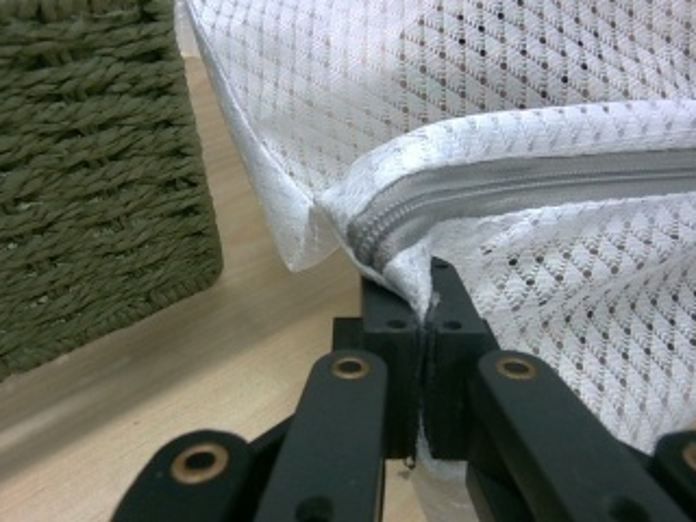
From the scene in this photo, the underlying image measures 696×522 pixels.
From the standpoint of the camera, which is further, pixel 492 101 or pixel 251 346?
pixel 251 346

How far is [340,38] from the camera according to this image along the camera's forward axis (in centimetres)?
15.6

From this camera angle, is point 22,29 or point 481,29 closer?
point 22,29

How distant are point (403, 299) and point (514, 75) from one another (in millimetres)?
95

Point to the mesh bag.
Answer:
(603,270)

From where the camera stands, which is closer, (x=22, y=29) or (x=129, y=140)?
(x=22, y=29)

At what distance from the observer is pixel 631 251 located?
0.132 m

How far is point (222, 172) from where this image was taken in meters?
0.255

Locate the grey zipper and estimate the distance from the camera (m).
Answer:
(560, 179), 0.111 m

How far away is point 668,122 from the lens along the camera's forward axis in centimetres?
10.9

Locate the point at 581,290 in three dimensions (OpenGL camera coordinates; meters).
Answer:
(0.063, -0.008, -0.124)

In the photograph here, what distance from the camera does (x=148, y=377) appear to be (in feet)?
0.571

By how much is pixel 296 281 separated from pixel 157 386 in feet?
0.231

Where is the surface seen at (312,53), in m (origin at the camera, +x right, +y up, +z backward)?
(-0.012, 0.069, -0.158)

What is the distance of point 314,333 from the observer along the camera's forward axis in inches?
7.66

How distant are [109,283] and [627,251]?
167 millimetres

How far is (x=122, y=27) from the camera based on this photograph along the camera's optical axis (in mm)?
118

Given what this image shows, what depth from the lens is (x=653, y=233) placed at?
0.433 ft

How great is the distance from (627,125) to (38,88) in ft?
0.454
